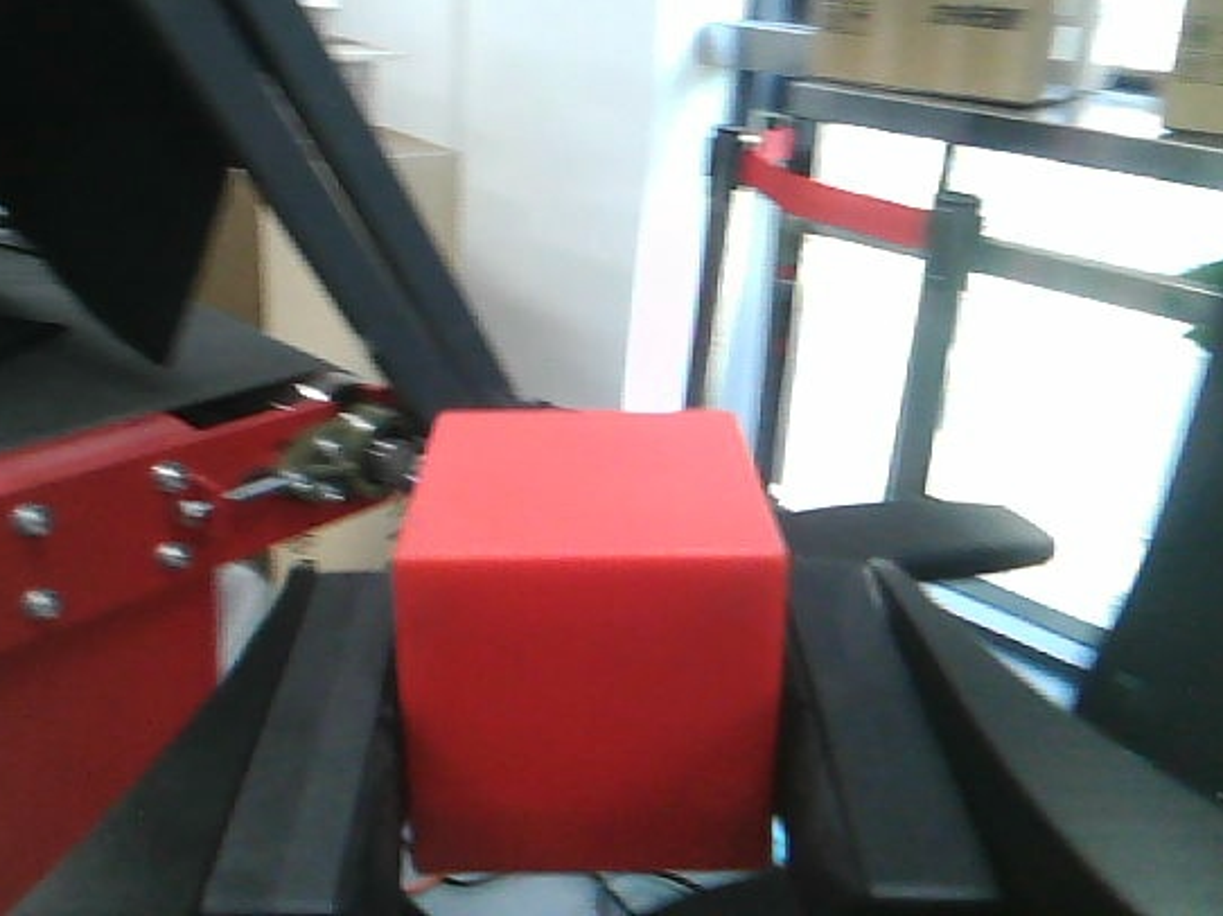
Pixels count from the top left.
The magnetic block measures 1.3 in across.
